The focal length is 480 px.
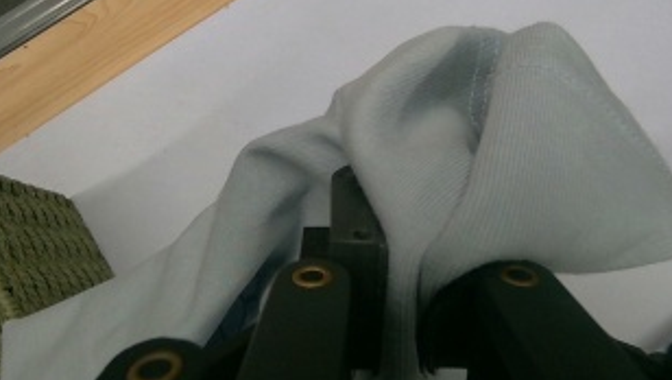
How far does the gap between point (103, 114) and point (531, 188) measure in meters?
0.390

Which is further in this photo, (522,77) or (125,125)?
(125,125)

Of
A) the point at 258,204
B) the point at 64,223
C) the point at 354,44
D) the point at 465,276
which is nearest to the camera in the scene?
the point at 465,276

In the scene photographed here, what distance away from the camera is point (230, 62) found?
0.394 metres

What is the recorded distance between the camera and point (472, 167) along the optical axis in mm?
89

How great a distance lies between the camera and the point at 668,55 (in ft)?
1.194

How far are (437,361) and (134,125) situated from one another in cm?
36.9

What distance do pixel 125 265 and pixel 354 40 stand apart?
0.841ft

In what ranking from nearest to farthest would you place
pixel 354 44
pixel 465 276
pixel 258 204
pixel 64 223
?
pixel 465 276 < pixel 258 204 < pixel 64 223 < pixel 354 44

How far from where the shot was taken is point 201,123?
0.386 meters

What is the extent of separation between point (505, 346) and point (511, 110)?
4.5 centimetres

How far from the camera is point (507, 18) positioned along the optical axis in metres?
0.380

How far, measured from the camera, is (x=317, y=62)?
0.387m

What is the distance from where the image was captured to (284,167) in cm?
14.5

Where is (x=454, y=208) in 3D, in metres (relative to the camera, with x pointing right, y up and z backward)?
(0.022, -0.003, -0.086)

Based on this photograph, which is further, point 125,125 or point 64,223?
point 125,125

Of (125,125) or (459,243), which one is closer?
(459,243)

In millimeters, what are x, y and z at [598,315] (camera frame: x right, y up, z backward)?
(184, -88, -333)

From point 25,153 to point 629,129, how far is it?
43.8 centimetres

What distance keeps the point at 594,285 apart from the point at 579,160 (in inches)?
11.49

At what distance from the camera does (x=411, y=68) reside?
0.324ft

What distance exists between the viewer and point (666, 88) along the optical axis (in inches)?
14.14

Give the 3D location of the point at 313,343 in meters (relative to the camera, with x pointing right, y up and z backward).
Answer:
(-0.003, -0.020, -0.061)
